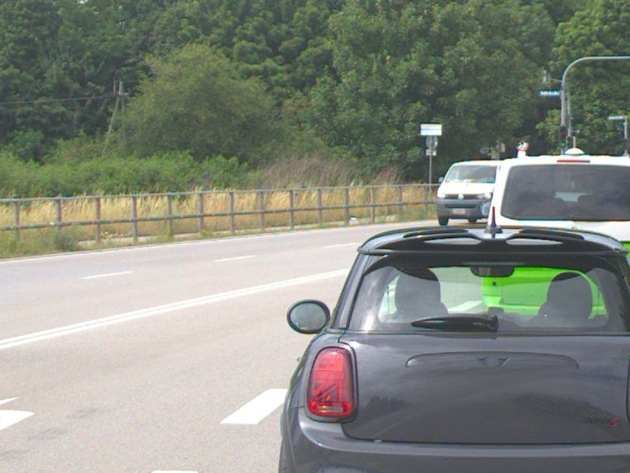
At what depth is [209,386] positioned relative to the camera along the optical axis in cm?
2118

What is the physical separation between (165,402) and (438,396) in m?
10.1

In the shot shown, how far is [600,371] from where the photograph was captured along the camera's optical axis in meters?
10.1

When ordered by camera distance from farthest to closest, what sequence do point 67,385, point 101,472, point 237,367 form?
point 237,367, point 67,385, point 101,472

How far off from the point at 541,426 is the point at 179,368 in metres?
13.3

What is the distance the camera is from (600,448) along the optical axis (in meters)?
10.1

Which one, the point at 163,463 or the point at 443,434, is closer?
the point at 443,434

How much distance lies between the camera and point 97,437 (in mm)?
17025

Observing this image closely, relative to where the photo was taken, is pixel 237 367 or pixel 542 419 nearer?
pixel 542 419

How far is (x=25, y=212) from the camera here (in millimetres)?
68731

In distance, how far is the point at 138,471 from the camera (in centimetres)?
1502

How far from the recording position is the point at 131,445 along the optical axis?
54.3 ft

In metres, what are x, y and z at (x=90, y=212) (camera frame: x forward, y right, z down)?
(72.00, -5.97, -0.65)

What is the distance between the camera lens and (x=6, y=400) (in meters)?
19.3

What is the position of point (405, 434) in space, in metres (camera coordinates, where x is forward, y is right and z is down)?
(10.12, 0.34, 0.74)

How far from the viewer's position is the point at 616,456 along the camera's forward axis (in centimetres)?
1005

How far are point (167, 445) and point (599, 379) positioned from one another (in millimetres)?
6892

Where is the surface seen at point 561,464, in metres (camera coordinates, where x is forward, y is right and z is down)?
(10.15, 0.93, 0.86)

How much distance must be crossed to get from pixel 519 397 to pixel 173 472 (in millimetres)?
5042

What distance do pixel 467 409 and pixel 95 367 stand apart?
13.2 m

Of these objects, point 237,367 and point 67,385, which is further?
point 237,367

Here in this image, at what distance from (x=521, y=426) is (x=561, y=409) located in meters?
0.17

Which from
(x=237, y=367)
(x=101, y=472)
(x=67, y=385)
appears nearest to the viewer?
(x=101, y=472)
